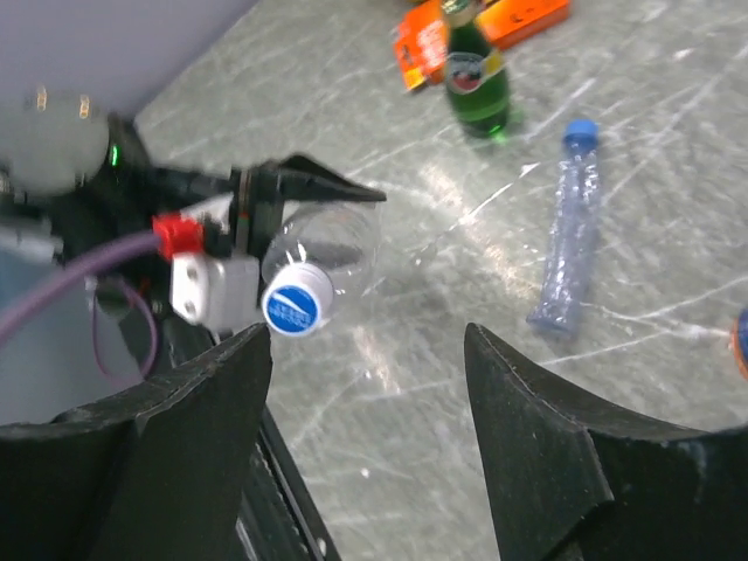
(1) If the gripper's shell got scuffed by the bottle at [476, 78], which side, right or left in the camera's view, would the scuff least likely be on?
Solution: left
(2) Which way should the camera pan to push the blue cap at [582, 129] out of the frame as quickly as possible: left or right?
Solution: left
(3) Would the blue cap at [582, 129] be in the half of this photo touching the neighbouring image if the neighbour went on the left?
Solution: no
